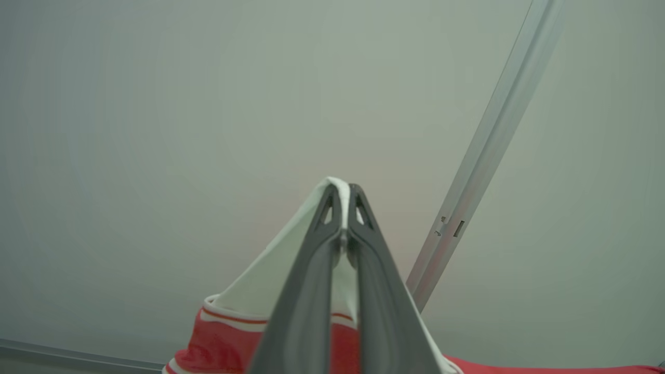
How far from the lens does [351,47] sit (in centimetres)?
34.1

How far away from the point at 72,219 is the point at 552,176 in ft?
2.62

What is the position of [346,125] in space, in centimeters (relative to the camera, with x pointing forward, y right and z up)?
(37.2, 2.1, 7.7)

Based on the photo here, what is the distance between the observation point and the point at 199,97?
33.6 centimetres

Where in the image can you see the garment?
(270, 280)

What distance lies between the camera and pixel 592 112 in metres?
0.42

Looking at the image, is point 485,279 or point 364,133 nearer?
point 364,133

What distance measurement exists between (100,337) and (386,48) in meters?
0.69

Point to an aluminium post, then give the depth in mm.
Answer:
(482,150), 418 mm

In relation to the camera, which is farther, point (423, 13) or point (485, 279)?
point (485, 279)

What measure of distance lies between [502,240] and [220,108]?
542mm

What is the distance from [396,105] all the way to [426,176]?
5.02 inches

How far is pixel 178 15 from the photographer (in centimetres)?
30.6

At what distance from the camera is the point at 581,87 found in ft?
1.33

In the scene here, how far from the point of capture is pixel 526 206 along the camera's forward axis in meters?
0.46

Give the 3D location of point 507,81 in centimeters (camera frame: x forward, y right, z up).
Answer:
(38.0, 26.9, 14.8)

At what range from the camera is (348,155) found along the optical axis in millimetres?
385

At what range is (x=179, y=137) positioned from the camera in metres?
0.35
